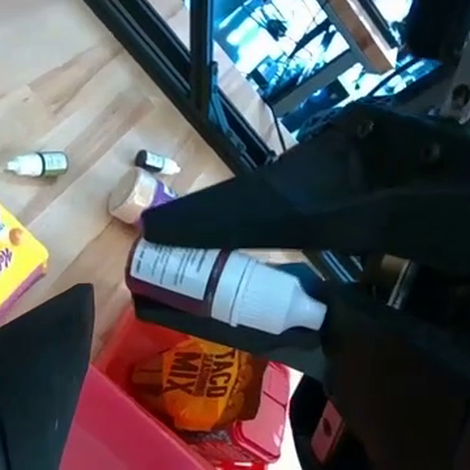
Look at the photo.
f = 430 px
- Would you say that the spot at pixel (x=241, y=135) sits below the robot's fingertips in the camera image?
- No.
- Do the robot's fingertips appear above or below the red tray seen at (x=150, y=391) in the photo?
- The robot's fingertips appear above the red tray seen at (x=150, y=391) in the photo.
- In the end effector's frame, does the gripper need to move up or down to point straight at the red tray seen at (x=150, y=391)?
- Move down.
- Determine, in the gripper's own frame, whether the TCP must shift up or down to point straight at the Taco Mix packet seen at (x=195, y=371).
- It's down in the gripper's frame.
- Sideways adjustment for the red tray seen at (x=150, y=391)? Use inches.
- 1.1 in to the left, roughly.
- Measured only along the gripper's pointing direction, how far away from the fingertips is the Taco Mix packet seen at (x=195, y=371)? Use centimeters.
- Estimated 14.7 cm.
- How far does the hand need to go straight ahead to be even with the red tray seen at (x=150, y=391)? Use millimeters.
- About 151 mm, forward only.
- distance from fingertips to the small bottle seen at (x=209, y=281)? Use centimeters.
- It's 1.0 cm.
